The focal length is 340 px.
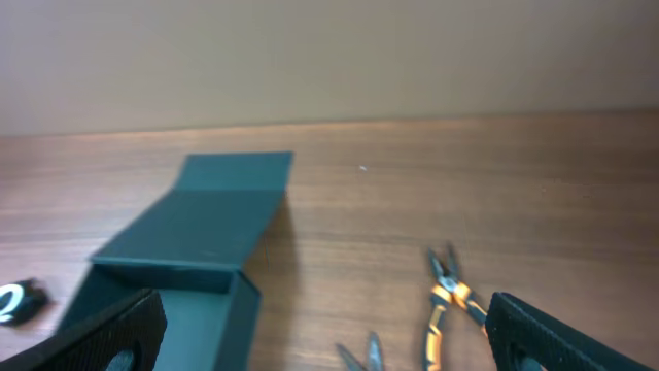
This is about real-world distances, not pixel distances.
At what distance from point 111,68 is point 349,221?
1.556 ft

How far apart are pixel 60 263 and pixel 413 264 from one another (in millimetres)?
524

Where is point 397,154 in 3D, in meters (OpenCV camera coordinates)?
(0.113, -0.048, 0.529)

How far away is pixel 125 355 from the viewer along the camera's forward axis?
0.260ft

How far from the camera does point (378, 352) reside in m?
0.364

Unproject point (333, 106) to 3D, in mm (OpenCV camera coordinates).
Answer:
(12, -134, 575)

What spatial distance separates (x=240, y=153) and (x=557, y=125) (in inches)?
20.30

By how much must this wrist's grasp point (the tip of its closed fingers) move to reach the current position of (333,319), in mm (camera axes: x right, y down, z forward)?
(8, 125, 299)

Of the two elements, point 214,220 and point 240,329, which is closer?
point 240,329

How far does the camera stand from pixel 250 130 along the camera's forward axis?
61.8 centimetres

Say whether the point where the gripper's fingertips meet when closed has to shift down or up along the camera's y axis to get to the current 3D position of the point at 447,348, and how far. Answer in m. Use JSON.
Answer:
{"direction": "down", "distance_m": 0.142}

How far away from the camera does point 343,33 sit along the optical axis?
1.533 ft

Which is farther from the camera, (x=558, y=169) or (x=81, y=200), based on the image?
(x=81, y=200)

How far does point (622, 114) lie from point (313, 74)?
0.477 m

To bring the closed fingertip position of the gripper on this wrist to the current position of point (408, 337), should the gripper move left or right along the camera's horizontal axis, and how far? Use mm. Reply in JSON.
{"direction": "right", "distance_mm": 91}

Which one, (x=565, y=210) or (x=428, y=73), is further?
(x=428, y=73)

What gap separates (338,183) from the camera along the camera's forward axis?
20.17 inches

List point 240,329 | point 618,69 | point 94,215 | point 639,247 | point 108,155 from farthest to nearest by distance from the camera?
point 108,155, point 94,215, point 618,69, point 639,247, point 240,329

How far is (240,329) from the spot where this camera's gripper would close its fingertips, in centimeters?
30.6

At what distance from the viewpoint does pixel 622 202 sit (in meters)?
0.423

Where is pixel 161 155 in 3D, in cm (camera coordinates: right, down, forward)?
(-30.6, -5.4, 61.6)

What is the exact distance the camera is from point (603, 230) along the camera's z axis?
0.406 metres

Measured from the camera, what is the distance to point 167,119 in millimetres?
642

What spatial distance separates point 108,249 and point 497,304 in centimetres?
45.3

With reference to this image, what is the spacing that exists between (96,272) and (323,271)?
0.912 feet

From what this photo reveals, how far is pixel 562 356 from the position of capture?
0.217ft

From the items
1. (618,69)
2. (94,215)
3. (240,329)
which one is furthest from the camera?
(94,215)
